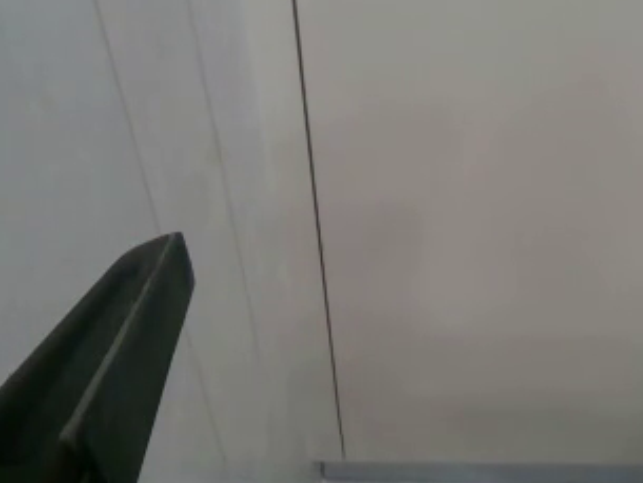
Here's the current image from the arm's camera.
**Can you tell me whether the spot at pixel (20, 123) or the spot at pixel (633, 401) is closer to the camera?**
It looks like the spot at pixel (20, 123) is nearer.

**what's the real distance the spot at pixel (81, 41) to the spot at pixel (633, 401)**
0.605 m or so.

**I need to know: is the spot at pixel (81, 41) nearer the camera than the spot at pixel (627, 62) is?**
Yes.

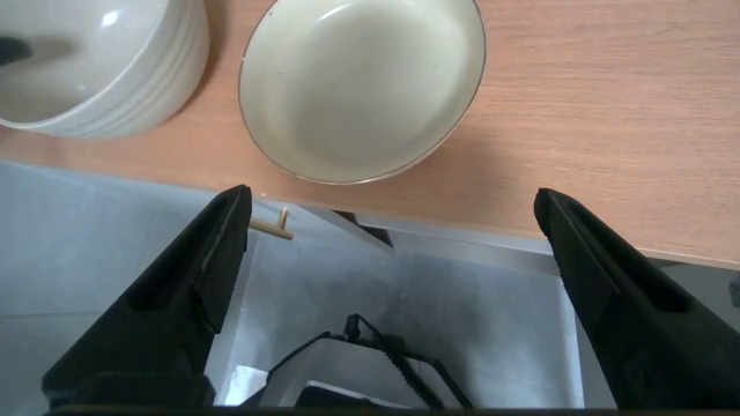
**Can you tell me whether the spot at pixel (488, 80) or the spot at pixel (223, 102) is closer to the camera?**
It looks like the spot at pixel (488, 80) is nearer.

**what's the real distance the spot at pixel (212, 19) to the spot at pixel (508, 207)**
0.282 m or so.

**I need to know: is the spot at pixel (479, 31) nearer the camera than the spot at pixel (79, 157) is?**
Yes.

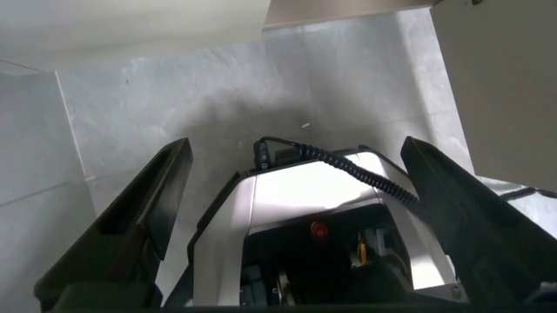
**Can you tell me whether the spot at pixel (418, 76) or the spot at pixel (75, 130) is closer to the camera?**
It looks like the spot at pixel (75, 130) is nearer.

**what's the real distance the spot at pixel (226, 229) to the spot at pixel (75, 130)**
0.430 m or so.

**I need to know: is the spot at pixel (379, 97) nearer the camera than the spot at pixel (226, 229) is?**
No.

